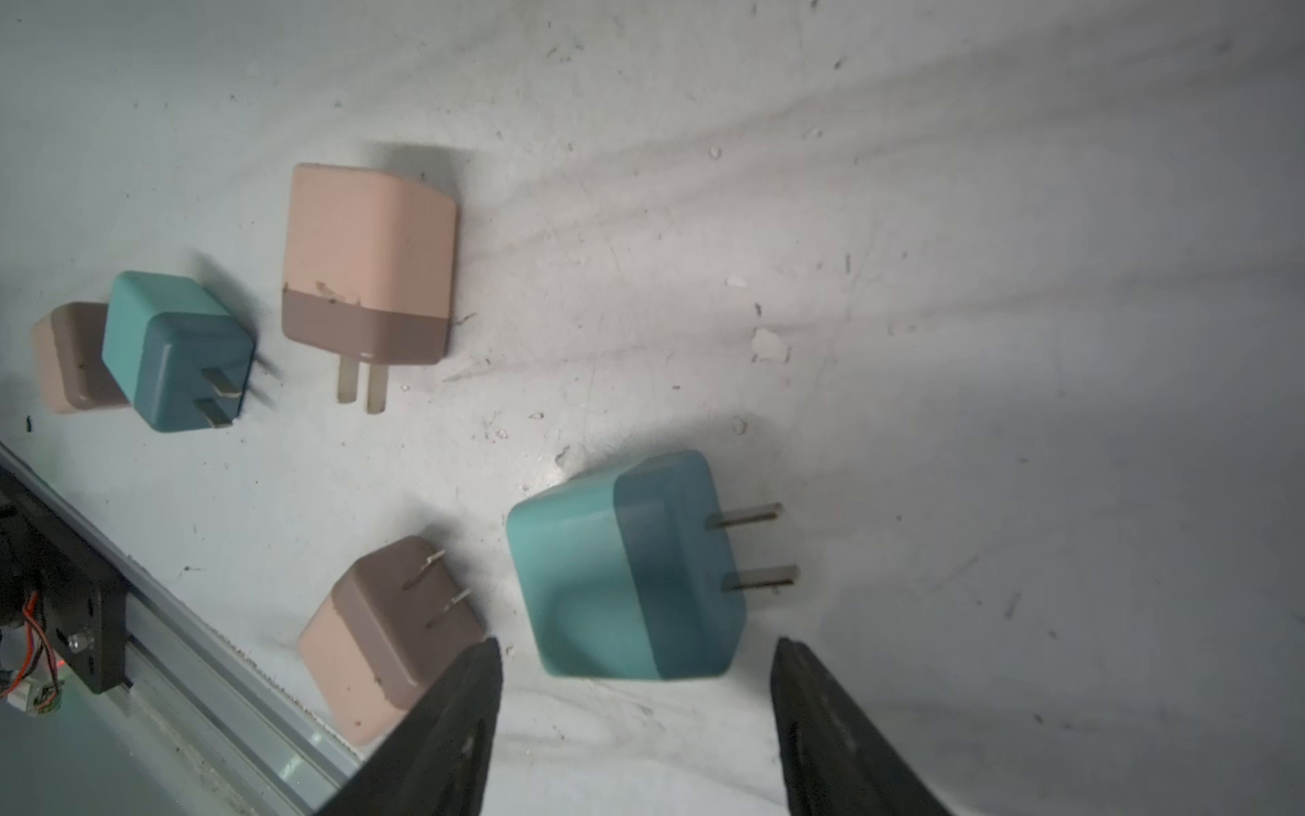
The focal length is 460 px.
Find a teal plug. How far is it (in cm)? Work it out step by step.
Location: (179, 349)
Endpoints: (163, 432), (189, 278)
Apparent span = √((189 - 163)² + (432 - 278)²) = 156 px
True span ≈ 5.5 cm
Depth = focal length × true span / apparent span = 460 × 5.5 / 156 = 16.2 cm
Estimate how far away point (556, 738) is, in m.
0.140
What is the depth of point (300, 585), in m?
0.181
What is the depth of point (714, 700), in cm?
11.8
